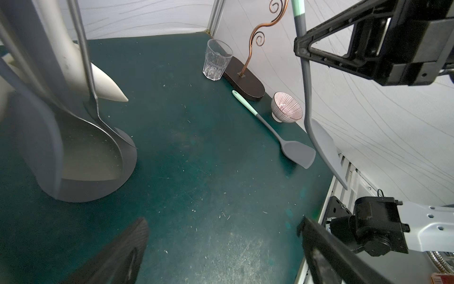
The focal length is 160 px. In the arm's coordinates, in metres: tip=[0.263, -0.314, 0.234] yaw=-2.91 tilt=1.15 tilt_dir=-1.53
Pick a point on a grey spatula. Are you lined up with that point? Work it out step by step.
Grey spatula: at (298, 152)
Spot straight below the gripper: (173, 250)
Gap right in the picture ~ 0.313 m
Gap up in the picture ~ 0.226 m
Picture right, in the arm's axes = (cos(yaw), sin(yaw)) = (cos(-2.91), sin(-2.91)) = (-0.973, -0.230)
Picture up, in the arm's axes = (-sin(yaw), cos(yaw)) = (0.230, -0.973)
Move = gap right * picture right + gap up * picture up = 0.313 * (-0.973, -0.230) + 0.226 * (0.230, -0.973) = (-0.253, -0.292) m
Goal = tip + move = (0.263, -0.314) + (-0.253, -0.292) = (0.010, -0.606) m
Length of the move = sqrt((-0.253)**2 + (-0.292)**2) = 0.386 m
Lined up (within 0.02 m)? 0.386 >= 0.02, so no
